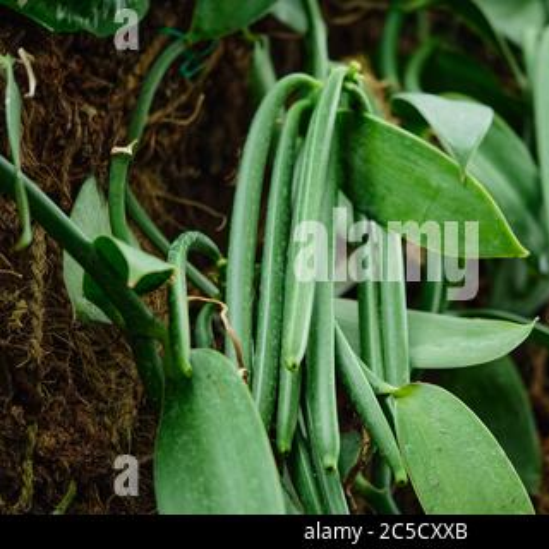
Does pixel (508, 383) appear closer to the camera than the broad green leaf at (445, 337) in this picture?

No.

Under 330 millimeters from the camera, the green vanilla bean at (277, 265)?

No.

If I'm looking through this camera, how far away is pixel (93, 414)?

Approximately 810 millimeters.

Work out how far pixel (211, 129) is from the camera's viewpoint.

Approximately 973 millimeters.

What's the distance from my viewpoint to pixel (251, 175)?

Approximately 816 millimeters.

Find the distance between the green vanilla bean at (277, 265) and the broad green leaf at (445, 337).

Approximately 94 millimeters.

